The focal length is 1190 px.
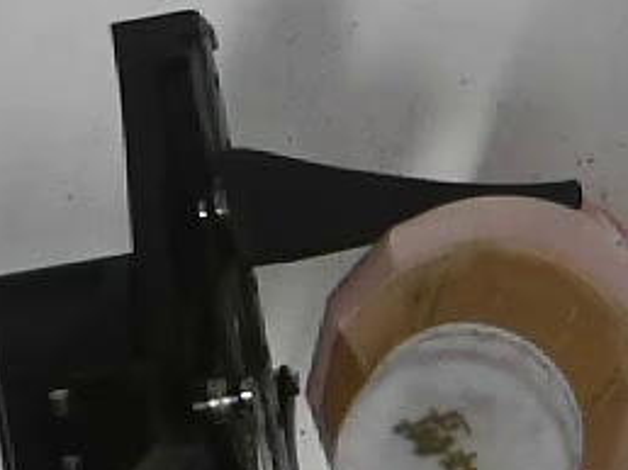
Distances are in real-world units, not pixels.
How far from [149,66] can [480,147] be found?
5.12 inches

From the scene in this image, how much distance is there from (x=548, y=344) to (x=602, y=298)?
0.013 meters

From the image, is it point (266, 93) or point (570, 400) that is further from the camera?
point (266, 93)

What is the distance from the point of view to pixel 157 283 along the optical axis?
0.769 feet

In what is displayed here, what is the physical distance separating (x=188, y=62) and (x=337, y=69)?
0.112 meters

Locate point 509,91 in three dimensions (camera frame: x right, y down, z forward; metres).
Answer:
(0.058, -0.043, 0.350)

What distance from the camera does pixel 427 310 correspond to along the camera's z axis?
17.9 cm

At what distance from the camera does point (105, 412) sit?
21.8cm

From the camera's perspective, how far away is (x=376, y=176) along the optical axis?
240mm

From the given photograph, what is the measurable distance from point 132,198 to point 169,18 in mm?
41

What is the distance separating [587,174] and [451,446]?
0.222m

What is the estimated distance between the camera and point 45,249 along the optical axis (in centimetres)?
39.2

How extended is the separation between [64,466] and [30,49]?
0.201m

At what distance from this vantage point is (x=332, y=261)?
0.366 meters

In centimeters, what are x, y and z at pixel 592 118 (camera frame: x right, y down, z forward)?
(8.1, -3.4, 34.5)

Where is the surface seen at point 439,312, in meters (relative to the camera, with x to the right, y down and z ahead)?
(0.019, 0.012, 0.178)

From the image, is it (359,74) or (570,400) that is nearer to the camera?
(570,400)

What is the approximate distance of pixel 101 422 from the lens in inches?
8.60

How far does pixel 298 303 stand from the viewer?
37.0 cm

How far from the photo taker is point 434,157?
1.173 feet
